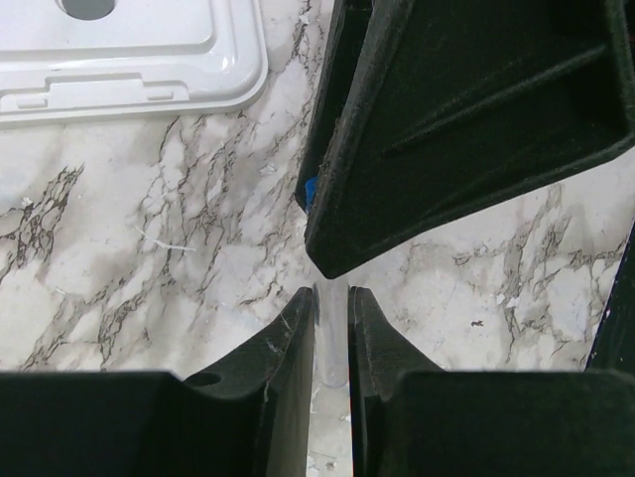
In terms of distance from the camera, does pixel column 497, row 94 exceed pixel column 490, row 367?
no
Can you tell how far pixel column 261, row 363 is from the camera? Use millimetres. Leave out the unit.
84
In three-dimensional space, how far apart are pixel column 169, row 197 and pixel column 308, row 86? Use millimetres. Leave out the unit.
125
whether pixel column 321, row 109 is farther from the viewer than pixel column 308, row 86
no
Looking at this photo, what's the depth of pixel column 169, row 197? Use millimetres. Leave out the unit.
289
